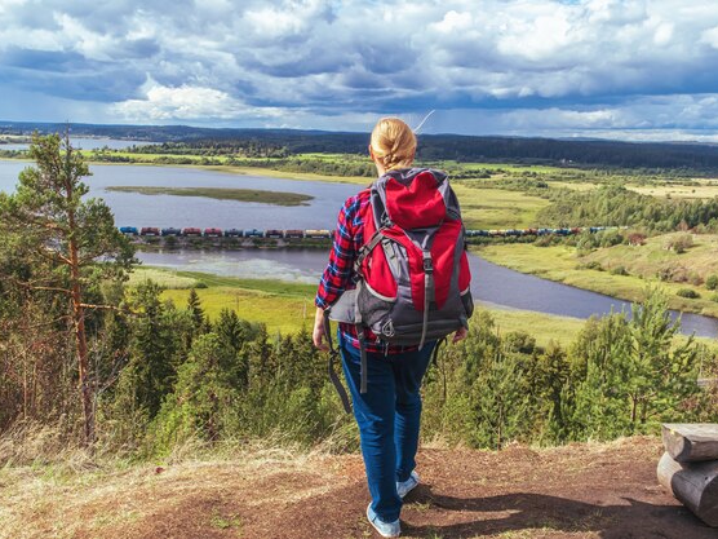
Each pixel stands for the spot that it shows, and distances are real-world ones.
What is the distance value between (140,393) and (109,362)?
44.5 ft

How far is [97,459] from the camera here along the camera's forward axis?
5.67 m

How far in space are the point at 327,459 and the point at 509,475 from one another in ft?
4.96

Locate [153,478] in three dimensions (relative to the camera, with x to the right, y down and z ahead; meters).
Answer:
(-1.57, 1.60, 4.91)

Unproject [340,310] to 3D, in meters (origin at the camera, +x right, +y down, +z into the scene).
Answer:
(-0.10, 0.22, 3.43)

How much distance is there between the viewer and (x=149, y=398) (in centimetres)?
3205

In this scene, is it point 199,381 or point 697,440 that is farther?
point 199,381

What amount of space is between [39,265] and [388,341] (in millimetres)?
12431

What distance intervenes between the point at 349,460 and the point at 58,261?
34.3 ft

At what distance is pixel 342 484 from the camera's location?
4.74m

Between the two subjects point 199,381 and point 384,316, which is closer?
point 384,316

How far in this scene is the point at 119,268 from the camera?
14.8m

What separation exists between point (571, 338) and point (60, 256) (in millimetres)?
44315

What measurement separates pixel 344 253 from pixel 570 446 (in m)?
3.97

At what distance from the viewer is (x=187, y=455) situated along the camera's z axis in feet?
18.7

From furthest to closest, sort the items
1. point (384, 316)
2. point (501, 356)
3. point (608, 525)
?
point (501, 356) → point (608, 525) → point (384, 316)

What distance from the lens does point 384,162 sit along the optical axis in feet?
11.6

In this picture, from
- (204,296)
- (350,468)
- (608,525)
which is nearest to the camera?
(608,525)

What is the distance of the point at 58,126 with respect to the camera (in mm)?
14102

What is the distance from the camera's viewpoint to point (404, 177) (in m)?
3.38

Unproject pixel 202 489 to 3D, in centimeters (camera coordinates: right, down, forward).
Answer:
(-113, 158, 462)

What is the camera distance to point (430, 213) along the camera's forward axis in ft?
10.9

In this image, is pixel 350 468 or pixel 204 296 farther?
pixel 204 296
